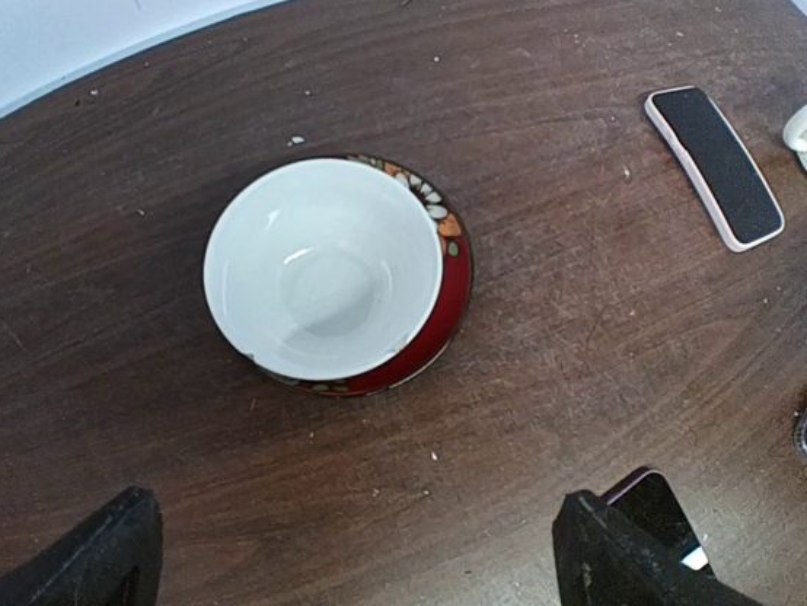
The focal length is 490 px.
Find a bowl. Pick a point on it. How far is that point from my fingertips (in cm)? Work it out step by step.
Where the fingertips would meet: at (359, 525), depth ≈ 9.3 cm
Bowl: at (322, 257), depth ≈ 28.3 cm
Forward = object depth - fingertip depth = 28.3 - 9.3 = 19.0 cm
Right of the fingertips ≈ -1.9 cm
Down from the fingertips ≈ -6.1 cm
Distance = sqrt(forward^2 + right^2 + down^2) = sqrt(19.0^2 + (-1.9)^2 + (-6.1)^2) = 20.0 cm
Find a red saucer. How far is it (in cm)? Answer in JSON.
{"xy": [443, 325], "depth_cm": 26.7}
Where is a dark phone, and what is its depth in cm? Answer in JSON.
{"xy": [708, 147], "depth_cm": 32.3}
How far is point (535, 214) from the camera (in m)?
0.320
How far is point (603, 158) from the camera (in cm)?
33.5
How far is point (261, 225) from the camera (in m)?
0.262
